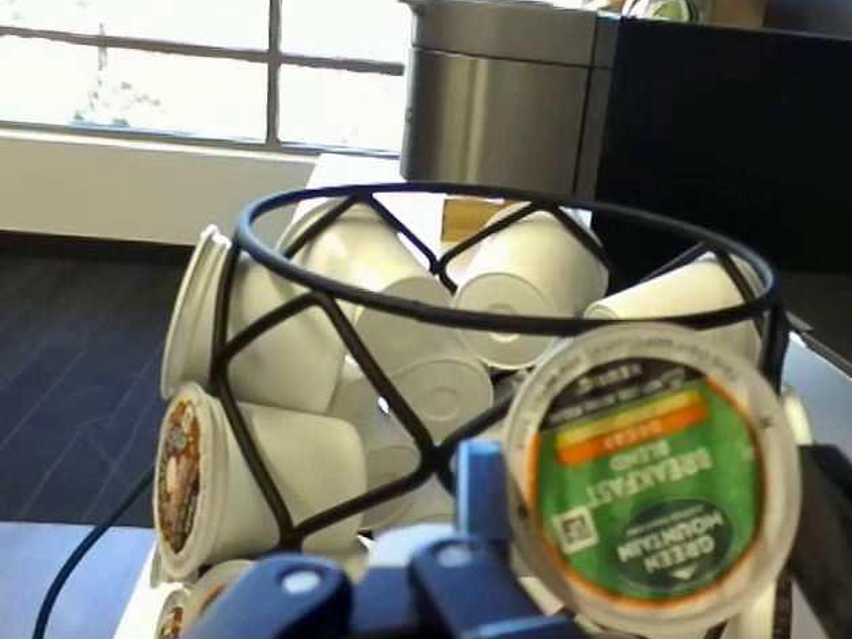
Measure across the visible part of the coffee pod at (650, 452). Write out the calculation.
True size ~ 5.0 cm
Edge pixels: (629, 320), (679, 631)
Size in pixels = sqrt((679 - 629)**2 + (631 - 320)**2) = 315 px
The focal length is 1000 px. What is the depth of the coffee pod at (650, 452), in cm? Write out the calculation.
Distance from the camera = focal length * true size / size in pixels = 1000 * 5.0 / 315 = 15.9 cm
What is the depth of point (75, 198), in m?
3.953
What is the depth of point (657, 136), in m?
0.573
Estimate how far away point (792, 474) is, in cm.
15.9
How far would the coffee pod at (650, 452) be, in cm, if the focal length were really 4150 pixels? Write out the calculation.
Distance from the camera = focal length * true size / size in pixels = 4150 * 5.0 / 315 = 65.9 cm
